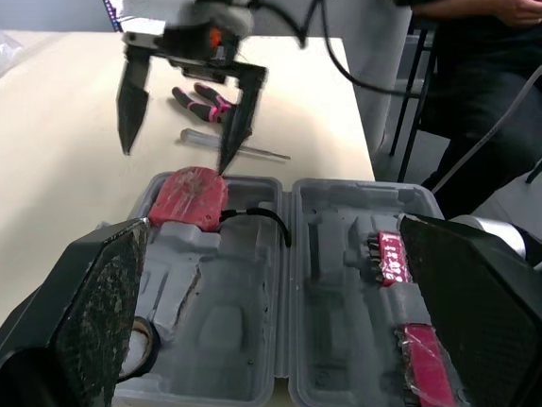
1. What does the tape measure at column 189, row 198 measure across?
approximately 5.9 centimeters
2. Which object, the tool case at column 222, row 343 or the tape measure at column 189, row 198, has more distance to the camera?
the tape measure
